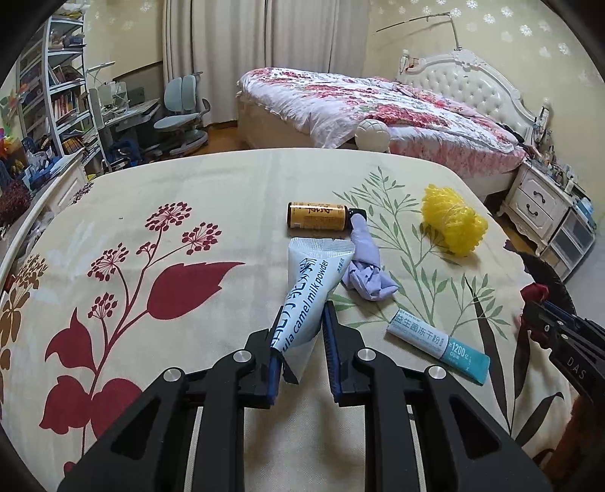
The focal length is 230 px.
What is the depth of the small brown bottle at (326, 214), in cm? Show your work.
True size: about 2.3 cm
Endpoints: (326, 229), (327, 203)
Size in pixels = sqrt((327 - 326)^2 + (229 - 203)^2) = 26 px
Depth = focal length * true size / size in pixels = 230 * 2.3 / 26 = 20.3 cm
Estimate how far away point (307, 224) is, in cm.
20.1
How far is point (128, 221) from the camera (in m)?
0.220
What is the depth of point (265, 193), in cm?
25.5
